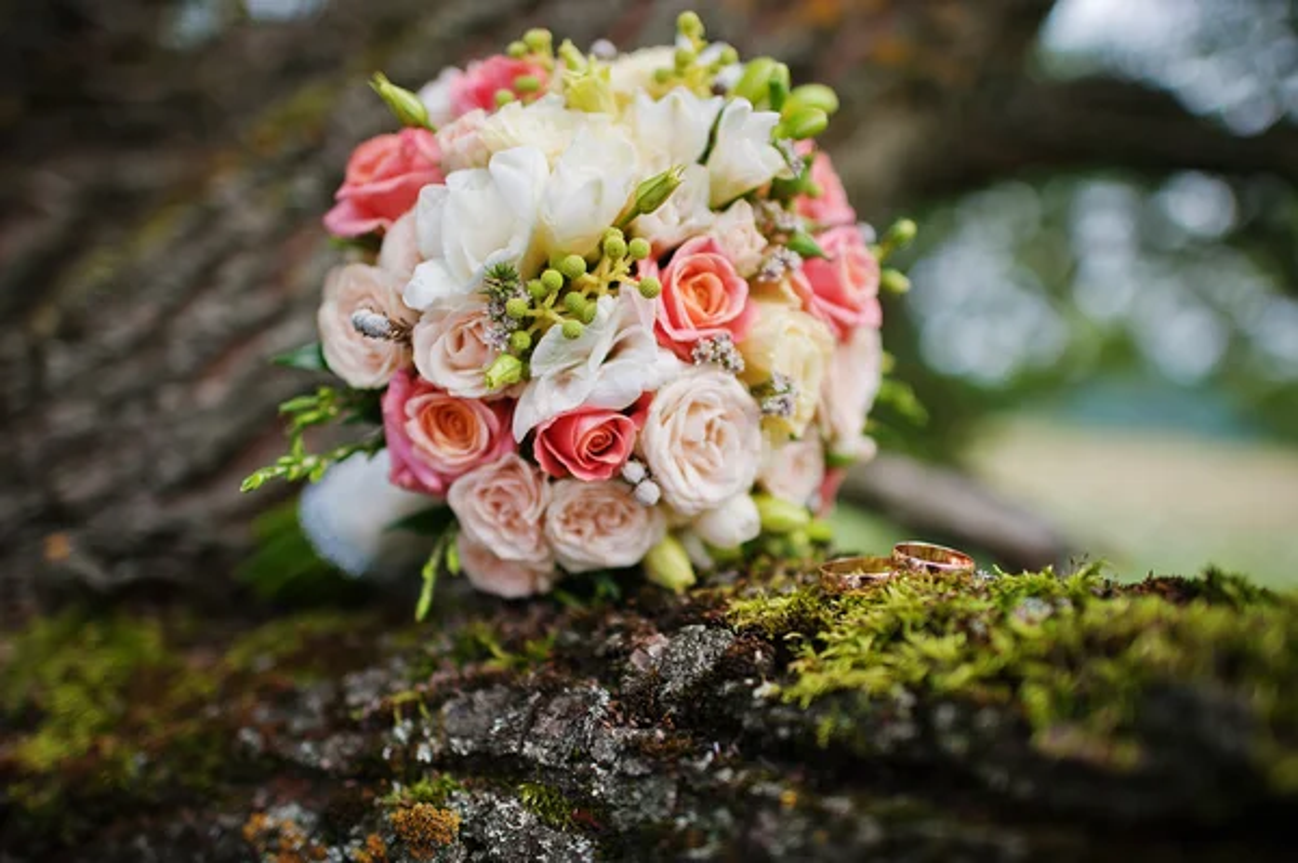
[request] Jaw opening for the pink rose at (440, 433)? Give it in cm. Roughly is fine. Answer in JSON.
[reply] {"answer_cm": 4}
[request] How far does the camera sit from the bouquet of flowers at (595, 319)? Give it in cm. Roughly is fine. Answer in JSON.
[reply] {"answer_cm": 40}
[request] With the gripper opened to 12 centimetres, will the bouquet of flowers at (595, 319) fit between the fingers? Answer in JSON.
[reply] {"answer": false}
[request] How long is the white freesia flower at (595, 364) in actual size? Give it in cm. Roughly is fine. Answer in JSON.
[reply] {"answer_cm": 5}
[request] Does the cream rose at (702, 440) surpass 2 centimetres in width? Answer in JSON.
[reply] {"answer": true}
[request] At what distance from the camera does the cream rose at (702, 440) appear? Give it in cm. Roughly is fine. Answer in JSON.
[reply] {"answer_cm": 42}
